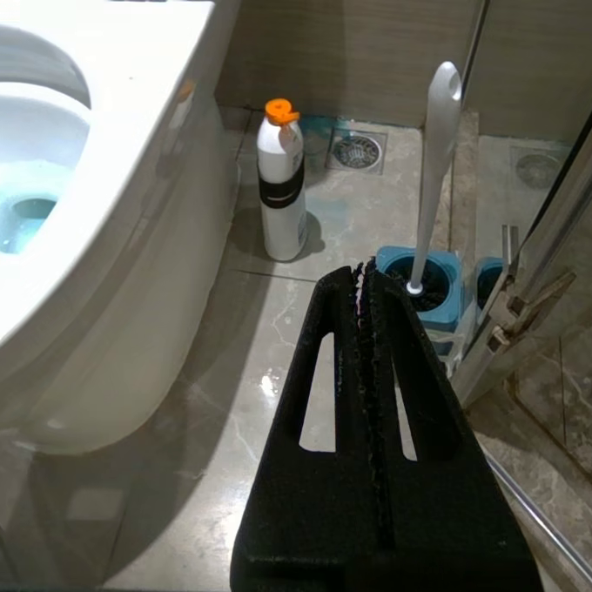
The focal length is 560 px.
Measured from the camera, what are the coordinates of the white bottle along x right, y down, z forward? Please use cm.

-2.9, -18.6, 70.9

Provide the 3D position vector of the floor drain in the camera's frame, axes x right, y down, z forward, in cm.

9.6, -29.2, 101.0

